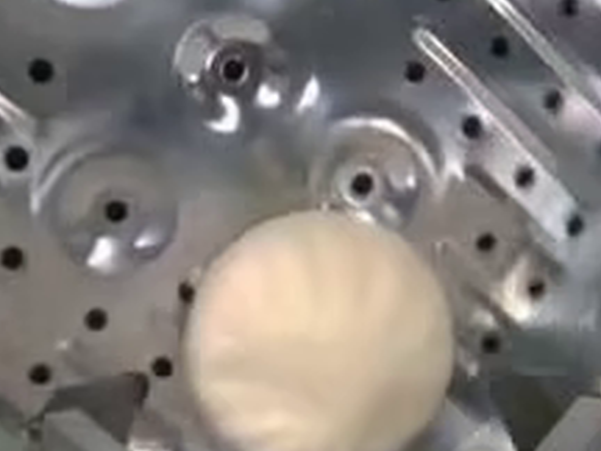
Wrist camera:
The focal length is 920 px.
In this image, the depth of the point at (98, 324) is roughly 26.9 centimeters.
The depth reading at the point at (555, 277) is 28.8 centimeters.
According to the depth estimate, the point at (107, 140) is 25.2 centimeters from the camera.
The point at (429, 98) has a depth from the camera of 26.9 centimeters.
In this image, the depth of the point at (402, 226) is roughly 27.4 centimeters.
